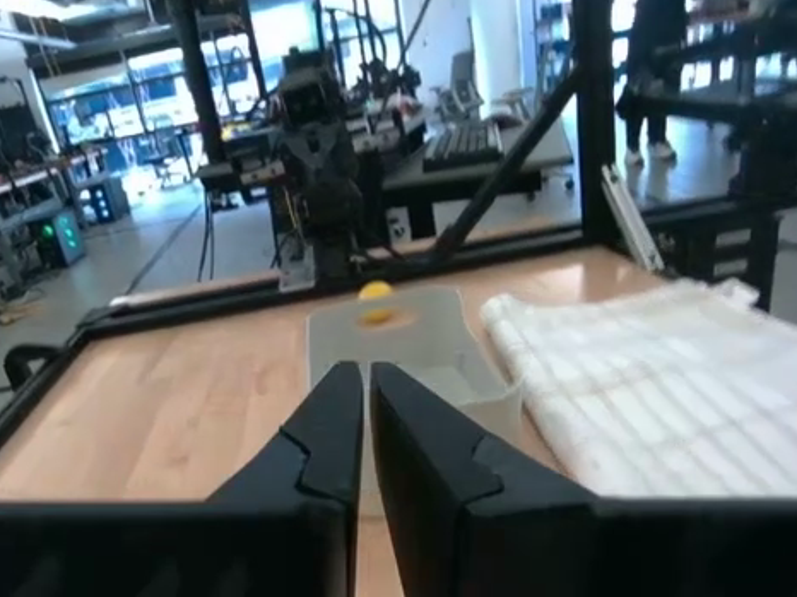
The along-axis distance from the fingertips to the white checked cloth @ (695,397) works out to twenty-four centimetres.
Seen from the wrist camera, the white checked cloth is offset from the fingertips by twenty-five centimetres right.
In the camera picture, the jaws need to travel toward the white checked cloth by going down.
